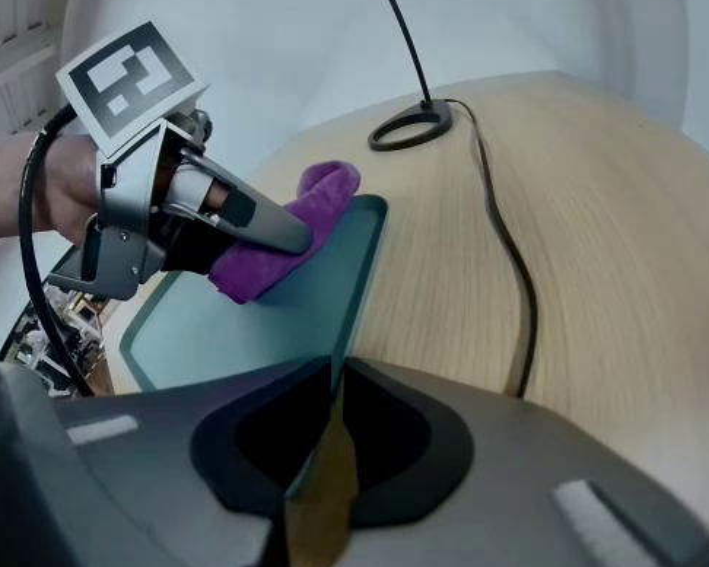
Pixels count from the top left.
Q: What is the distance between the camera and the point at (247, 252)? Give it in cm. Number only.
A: 15.0
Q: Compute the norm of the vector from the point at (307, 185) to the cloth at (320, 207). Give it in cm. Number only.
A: 3.3
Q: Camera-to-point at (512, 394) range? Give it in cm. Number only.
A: 8.5
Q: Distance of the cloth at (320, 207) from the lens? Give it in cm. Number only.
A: 16.7
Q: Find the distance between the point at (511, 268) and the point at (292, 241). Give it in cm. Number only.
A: 14.7
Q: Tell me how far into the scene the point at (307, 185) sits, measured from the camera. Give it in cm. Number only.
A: 18.1
